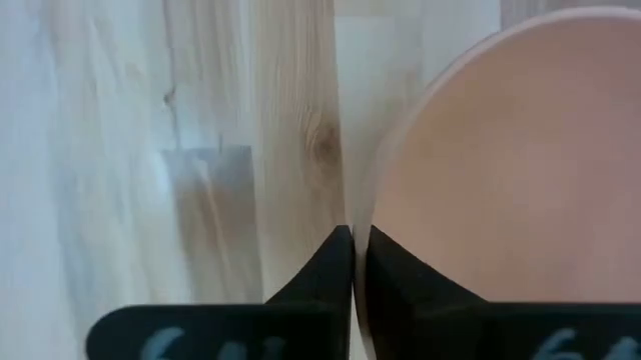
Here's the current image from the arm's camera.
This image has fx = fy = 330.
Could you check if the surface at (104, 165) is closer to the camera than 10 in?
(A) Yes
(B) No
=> (A) Yes
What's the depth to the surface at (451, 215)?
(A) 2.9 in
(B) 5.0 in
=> (B) 5.0 in
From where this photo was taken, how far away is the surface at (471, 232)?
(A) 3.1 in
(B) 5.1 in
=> (B) 5.1 in
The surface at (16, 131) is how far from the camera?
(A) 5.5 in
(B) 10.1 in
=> (A) 5.5 in
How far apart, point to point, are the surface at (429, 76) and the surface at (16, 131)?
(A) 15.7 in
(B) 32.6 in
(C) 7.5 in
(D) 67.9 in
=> (C) 7.5 in
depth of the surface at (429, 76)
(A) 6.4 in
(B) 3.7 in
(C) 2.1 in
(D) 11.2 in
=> (A) 6.4 in
